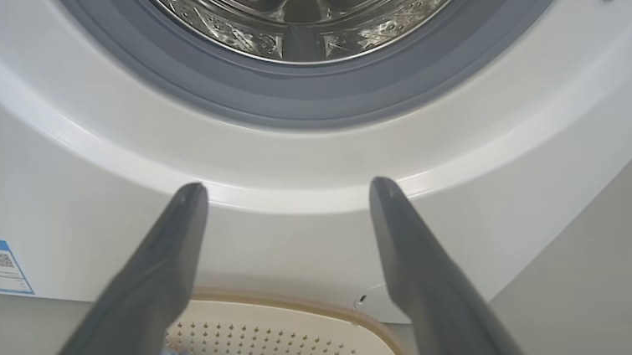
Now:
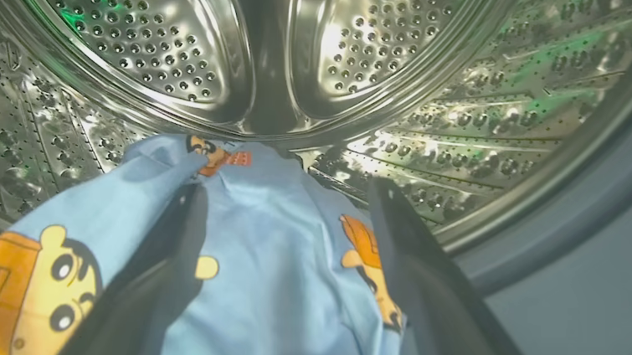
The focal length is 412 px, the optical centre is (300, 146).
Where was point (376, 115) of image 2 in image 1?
[382, 8]
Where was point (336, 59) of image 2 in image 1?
out of view
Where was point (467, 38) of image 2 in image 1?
out of view
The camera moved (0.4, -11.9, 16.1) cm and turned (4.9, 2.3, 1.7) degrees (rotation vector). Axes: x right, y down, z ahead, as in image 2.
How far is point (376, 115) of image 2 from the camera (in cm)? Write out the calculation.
In image 1: (382, 8)
Lens distortion: small
Without the rotation = (382, 8) rotated by (-4.9, -2.3, -1.7) degrees = (360, 45)
Shift in y = 45 - 115 = -70 px
Pixels from centre = 45 - 146 = -101 px
Depth = (focal length * move down - pixels from centre * move ahead) / shift = (412 * (-11.9) - (-101) * 16.1) / (-70) = (-4902.8 - (-1626.1)) / (-70) = -3276.7 / (-70) = 46.8 cm
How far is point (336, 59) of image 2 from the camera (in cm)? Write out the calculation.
In image 1: out of view, so can't triangulate
Depth by eye ~ 43.5 cm
